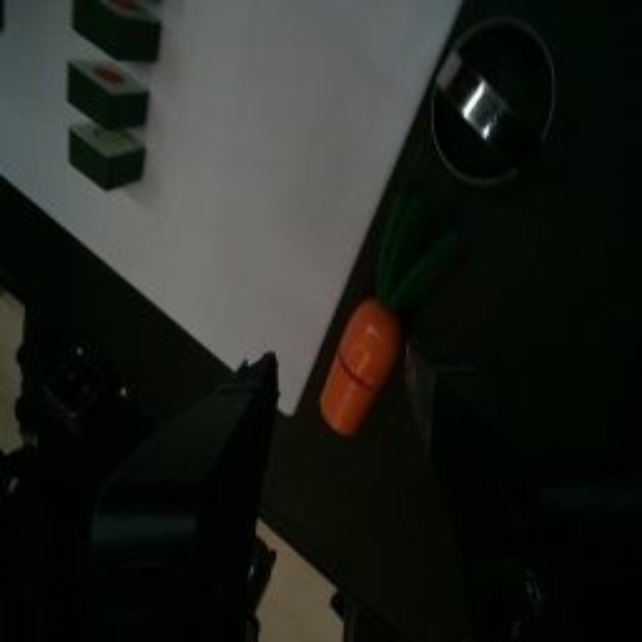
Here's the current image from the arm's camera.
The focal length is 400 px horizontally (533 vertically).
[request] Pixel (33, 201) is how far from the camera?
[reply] 15.0 in
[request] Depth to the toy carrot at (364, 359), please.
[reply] 10.5 in
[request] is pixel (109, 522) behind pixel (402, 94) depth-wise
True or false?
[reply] false
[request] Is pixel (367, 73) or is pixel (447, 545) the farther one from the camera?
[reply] pixel (447, 545)
